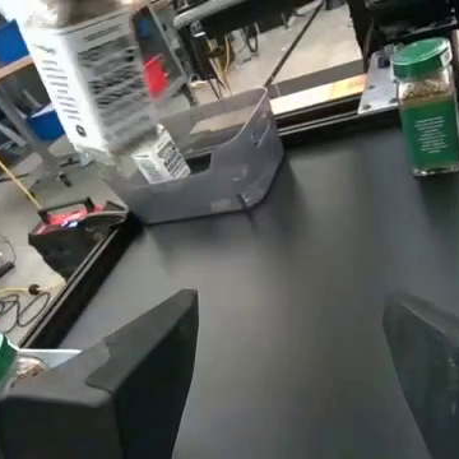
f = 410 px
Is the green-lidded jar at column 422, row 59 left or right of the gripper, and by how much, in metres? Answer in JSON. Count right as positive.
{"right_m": 0.115}
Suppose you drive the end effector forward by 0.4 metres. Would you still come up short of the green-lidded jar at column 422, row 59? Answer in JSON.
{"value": false}
